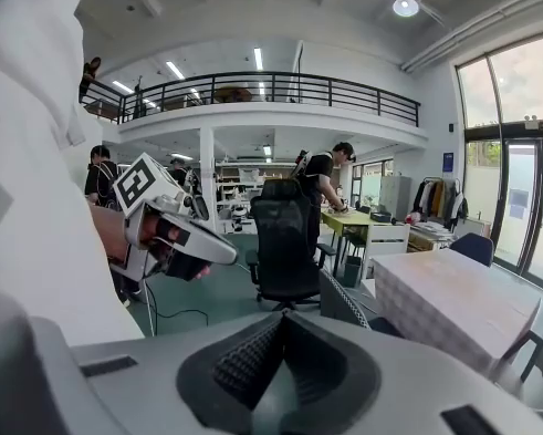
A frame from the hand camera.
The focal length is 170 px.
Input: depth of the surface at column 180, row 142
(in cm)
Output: 461.2 cm
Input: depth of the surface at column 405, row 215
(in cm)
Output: 391.9 cm
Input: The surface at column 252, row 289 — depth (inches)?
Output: 69.4 in
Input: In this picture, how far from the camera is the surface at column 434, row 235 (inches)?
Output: 86.6 in
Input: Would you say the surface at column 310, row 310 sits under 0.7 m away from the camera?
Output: No
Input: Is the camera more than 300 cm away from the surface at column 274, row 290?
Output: No
